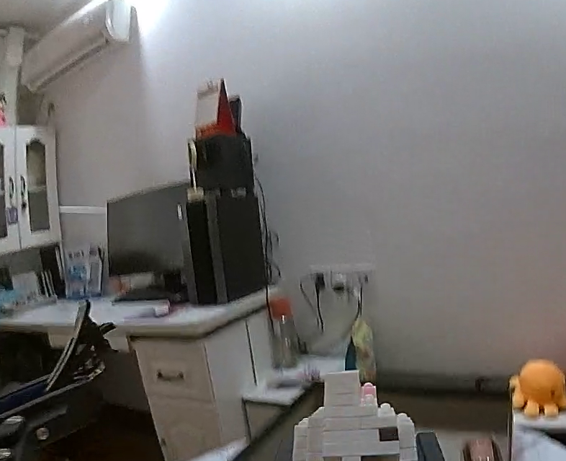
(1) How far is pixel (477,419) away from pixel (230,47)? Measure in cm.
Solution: It's about 173.3cm.
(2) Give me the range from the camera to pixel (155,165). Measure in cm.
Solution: Pixel (155,165) sits about 200.7cm away.
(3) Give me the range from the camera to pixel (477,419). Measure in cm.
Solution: The camera is 48.1cm from pixel (477,419).
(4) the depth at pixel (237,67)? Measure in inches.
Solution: Close to 70.0in.
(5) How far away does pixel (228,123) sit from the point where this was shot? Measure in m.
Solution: The depth is 1.554m.
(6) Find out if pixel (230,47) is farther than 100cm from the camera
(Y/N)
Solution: Y
